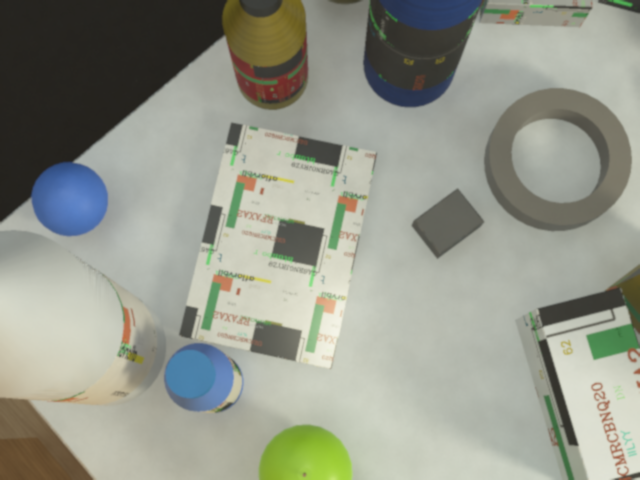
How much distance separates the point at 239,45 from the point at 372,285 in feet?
0.695

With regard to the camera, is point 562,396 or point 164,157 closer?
point 562,396

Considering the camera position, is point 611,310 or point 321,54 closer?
point 611,310

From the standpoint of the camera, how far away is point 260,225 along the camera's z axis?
0.714 metres

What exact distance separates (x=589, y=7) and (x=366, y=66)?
181 mm

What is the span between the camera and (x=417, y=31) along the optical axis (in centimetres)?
60.3

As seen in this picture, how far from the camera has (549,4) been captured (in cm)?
72.3

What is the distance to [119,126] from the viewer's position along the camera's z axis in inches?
29.26

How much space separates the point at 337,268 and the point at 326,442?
0.448 ft

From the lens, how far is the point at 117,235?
0.726 m

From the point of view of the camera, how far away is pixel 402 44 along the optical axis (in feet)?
2.067

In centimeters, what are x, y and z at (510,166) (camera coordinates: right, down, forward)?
(14.8, -5.7, 71.1)

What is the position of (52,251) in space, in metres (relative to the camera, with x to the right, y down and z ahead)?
(-0.139, 0.006, 0.477)

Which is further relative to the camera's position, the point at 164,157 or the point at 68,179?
the point at 164,157

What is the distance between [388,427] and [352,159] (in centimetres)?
21.0

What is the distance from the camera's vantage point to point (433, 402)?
699 millimetres

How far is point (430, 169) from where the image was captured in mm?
735
